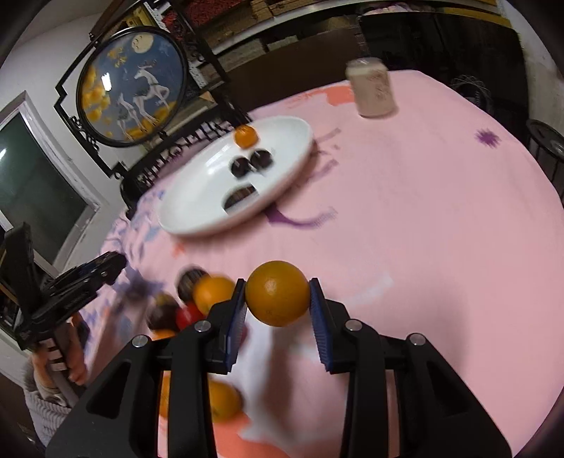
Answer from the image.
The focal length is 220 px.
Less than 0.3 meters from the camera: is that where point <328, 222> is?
yes
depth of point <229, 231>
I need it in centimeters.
The camera is 24.2 centimeters from point <229, 231>.
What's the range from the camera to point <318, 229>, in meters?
0.190 meters from the camera.
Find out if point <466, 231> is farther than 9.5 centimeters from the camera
yes
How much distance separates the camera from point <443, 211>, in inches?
I'd say 5.5 inches.
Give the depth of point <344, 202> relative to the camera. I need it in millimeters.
About 196 millimeters.
